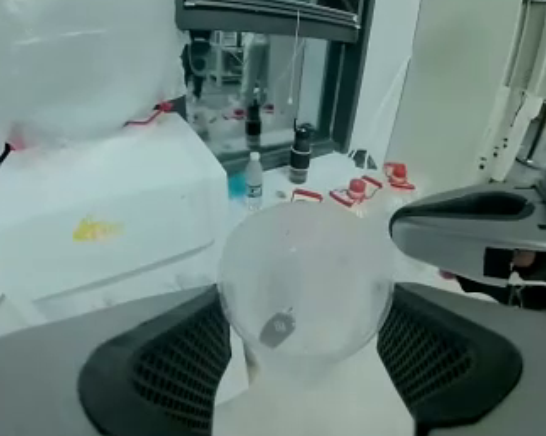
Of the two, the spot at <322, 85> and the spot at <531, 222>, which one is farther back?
My answer is the spot at <322, 85>.

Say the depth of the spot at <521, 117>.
It's roughly 104.9 centimeters from the lens.

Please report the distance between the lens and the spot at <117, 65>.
About 22.1 centimeters.

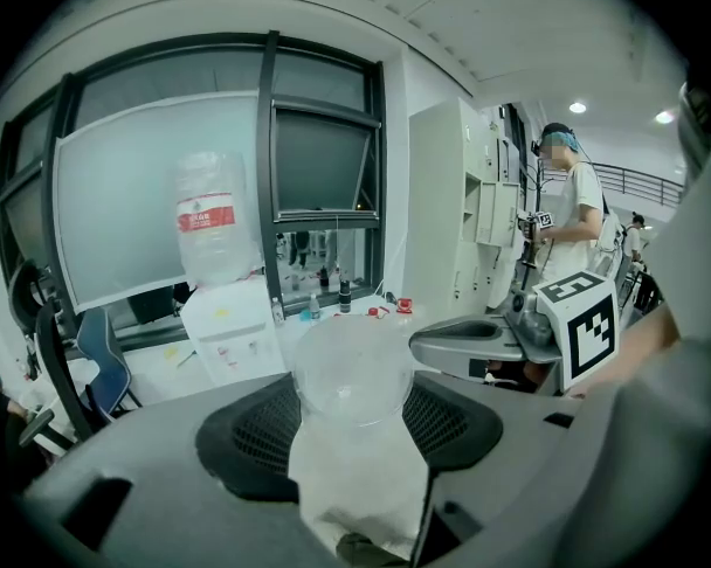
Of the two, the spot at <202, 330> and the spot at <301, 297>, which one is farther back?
My answer is the spot at <301, 297>.

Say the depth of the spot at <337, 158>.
It's roughly 119.9 centimeters from the lens.

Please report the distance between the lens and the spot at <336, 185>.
About 127.7 centimeters.

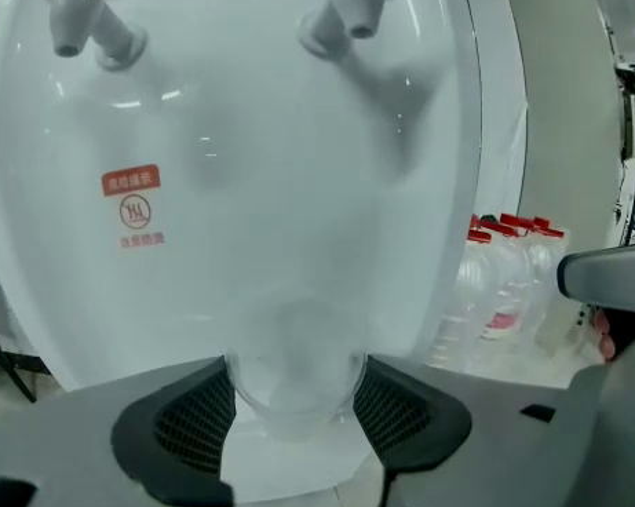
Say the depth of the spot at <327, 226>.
It's roughly 12.0 centimeters from the lens.

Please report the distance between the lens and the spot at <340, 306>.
About 14.5 centimeters.

